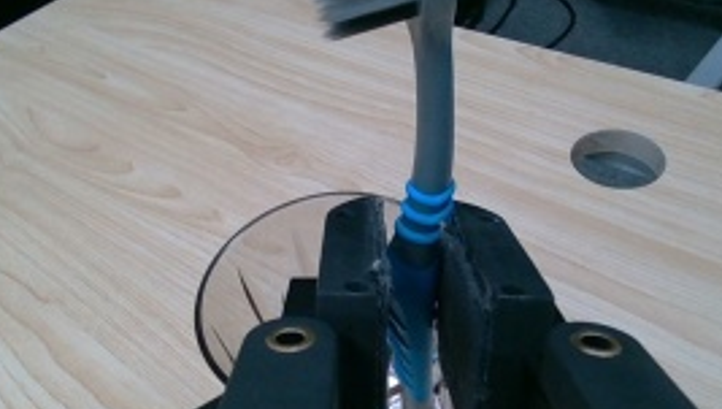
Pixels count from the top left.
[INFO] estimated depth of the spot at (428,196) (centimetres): 9
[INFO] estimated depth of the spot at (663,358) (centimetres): 24
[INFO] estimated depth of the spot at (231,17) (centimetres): 52
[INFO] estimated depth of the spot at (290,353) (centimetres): 7
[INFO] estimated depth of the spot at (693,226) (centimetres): 29
